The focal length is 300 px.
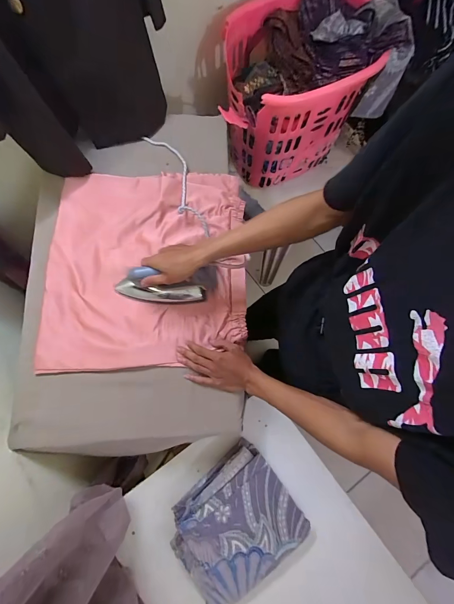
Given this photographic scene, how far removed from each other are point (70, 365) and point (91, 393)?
7.4cm

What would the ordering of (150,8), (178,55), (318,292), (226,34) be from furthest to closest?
(178,55) → (226,34) → (150,8) → (318,292)

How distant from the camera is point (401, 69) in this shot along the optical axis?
79.3 centimetres

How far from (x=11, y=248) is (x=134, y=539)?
0.850 meters

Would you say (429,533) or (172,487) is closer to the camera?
(429,533)

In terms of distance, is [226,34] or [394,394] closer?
[394,394]

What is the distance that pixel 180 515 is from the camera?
0.644 meters

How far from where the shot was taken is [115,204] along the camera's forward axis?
0.697 meters

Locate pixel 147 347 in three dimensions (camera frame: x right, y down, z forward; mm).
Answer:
(-170, 96, 633)

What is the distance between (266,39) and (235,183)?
47.7 cm

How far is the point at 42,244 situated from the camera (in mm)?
707

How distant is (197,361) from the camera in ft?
2.002

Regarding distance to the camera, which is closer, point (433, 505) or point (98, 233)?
point (433, 505)

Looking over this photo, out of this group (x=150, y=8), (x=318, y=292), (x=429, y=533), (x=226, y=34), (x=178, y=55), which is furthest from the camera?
(x=178, y=55)

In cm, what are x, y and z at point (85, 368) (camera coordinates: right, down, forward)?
(-29.6, 14.0, 62.1)

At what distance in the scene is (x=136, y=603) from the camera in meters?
0.568

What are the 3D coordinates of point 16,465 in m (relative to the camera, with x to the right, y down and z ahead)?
(-0.390, 0.304, 0.550)

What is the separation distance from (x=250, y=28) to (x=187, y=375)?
95.9cm

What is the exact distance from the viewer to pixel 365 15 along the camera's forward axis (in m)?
0.771

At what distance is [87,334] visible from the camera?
63.9 centimetres

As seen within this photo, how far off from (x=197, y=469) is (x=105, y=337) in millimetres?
370

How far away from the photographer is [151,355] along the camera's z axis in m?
0.630

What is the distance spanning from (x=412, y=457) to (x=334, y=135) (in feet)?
3.262
